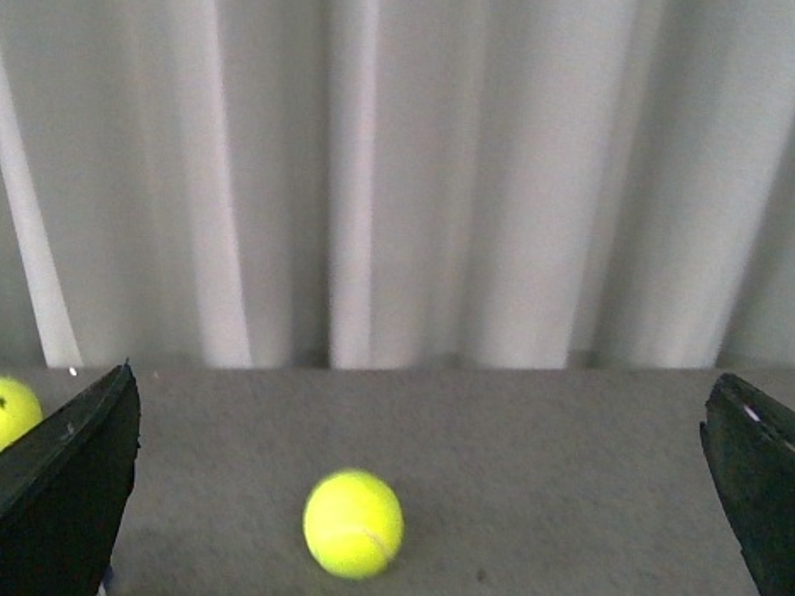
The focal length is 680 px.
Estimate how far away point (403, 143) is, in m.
0.558
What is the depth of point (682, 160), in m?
0.608
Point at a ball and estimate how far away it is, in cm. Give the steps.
Position in the image: (352, 518)
Endpoints: (344, 576), (362, 470)
Apparent size = √((362 − 344)² + (576 − 470)²) = 108 px
Actual size ≈ 6.8 cm
Depth = focal length × actual size ÷ apparent size = 680 × 6.8 ÷ 108 = 42.8 cm
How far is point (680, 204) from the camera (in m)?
0.628
